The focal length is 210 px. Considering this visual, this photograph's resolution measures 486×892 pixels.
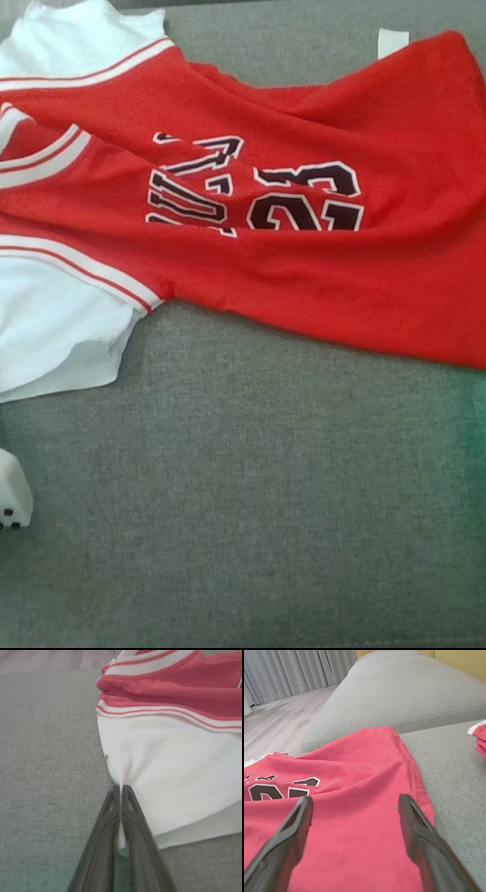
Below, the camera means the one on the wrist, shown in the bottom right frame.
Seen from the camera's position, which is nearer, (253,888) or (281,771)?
(253,888)

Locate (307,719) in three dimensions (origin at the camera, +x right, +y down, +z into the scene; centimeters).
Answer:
(-57.0, -50.0, 207.5)

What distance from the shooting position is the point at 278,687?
354.7cm

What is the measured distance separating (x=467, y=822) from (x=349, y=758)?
171mm

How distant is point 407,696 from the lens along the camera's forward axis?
0.592 m

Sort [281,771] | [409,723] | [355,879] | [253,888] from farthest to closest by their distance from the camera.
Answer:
1. [409,723]
2. [281,771]
3. [355,879]
4. [253,888]

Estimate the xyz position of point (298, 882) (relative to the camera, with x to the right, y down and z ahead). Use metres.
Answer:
(-0.049, 0.082, 0.148)

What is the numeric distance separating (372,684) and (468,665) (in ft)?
1.183

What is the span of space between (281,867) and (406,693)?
61.2cm

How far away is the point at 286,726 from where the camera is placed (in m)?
2.069

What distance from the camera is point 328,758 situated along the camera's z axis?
0.300 meters

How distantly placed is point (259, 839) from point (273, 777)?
0.135m

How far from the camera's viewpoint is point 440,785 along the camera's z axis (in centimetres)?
21.2

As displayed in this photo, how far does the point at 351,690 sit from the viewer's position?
823 millimetres

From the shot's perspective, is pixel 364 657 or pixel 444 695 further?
pixel 364 657

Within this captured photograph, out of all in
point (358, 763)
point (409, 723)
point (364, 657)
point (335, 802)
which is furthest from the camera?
point (364, 657)

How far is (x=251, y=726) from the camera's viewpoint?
2441mm

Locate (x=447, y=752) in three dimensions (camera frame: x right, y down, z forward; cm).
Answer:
(10.0, -2.2, 26.6)

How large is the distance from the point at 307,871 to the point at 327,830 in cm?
4.0

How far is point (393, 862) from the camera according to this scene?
14.4 centimetres

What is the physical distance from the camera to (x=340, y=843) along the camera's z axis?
170 mm

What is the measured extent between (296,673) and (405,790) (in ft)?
12.435

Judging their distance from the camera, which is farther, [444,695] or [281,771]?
[444,695]
